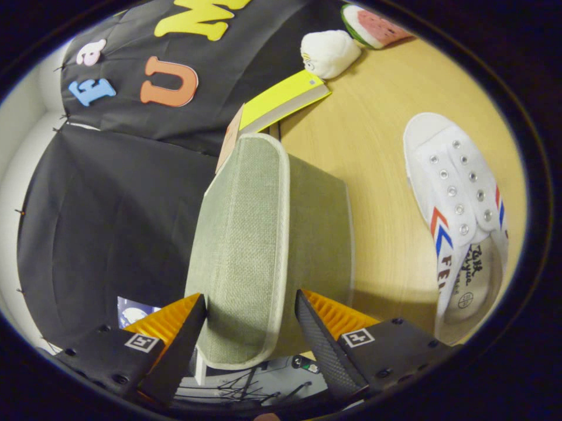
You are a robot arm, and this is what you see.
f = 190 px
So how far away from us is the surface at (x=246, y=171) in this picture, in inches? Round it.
6 inches.
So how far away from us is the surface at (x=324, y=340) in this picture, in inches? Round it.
3 inches.
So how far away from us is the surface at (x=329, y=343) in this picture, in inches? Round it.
3 inches.
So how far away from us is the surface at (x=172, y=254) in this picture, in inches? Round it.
34 inches.
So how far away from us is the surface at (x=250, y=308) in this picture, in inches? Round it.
5 inches.
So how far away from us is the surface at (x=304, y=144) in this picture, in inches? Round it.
17 inches.
